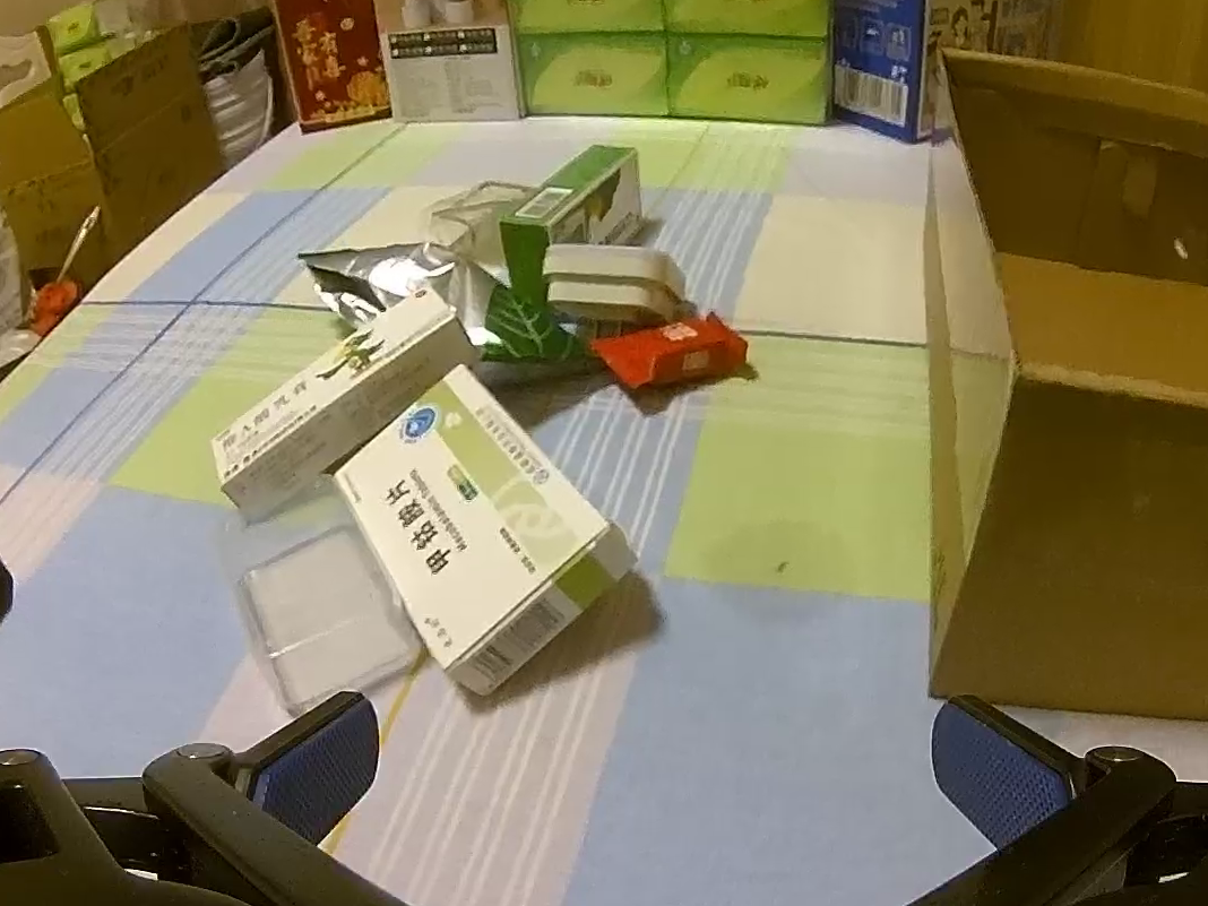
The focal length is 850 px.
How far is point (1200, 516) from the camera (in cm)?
18.7
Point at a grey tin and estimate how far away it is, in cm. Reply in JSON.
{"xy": [609, 281], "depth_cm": 39.3}
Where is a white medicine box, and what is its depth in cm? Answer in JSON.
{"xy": [495, 535], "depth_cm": 27.6}
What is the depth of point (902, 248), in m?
0.488
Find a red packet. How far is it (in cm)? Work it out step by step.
Location: (670, 348)
Opposite edges: (607, 371), (746, 341)
Apparent size = sqrt((746 - 607)**2 + (371 - 341)**2) = 142 px
True size ~ 6.6 cm
Distance = focal length * true size / apparent size = 850 * 6.6 / 142 = 39.5 cm
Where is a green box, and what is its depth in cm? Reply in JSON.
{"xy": [572, 198], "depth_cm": 43.6}
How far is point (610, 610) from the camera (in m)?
0.301
